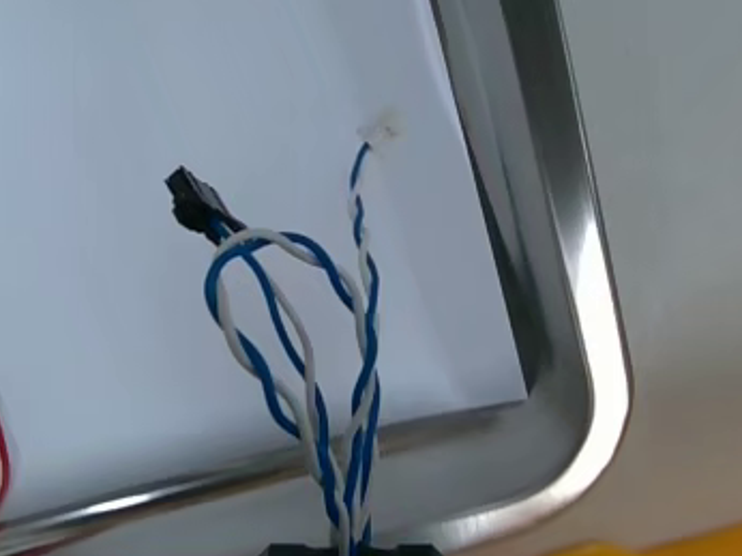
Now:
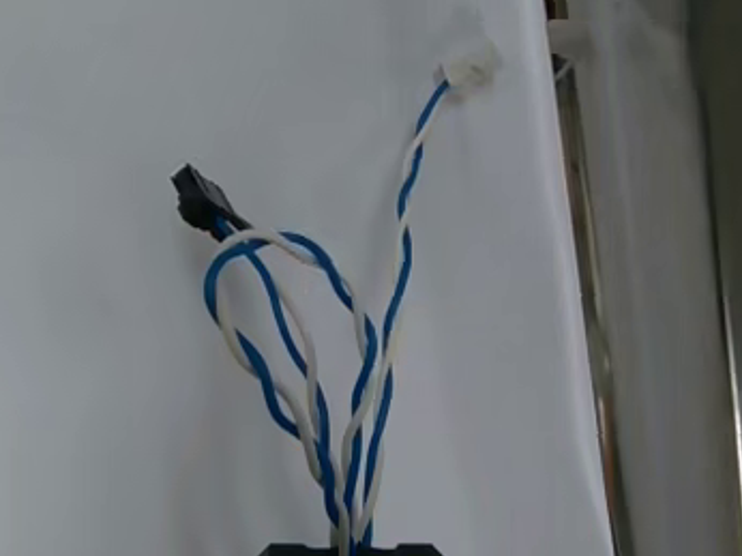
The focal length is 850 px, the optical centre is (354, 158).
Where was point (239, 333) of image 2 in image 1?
moved
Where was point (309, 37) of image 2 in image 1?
out of view
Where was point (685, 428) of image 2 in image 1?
[484, 14]
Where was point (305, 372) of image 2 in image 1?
moved
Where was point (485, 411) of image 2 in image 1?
[358, 38]
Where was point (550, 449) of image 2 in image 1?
[409, 65]
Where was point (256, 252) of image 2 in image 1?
moved
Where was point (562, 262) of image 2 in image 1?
out of view
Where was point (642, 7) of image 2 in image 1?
out of view
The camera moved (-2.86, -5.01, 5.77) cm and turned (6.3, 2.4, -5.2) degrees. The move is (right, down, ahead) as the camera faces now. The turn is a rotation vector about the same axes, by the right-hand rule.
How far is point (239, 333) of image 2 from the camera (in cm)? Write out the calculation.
Match in image 1: it moved, so can't triangulate
Depth ≈ 14.1 cm
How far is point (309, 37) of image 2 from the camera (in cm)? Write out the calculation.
Match in image 1: out of view, so can't triangulate
Depth ≈ 13.4 cm
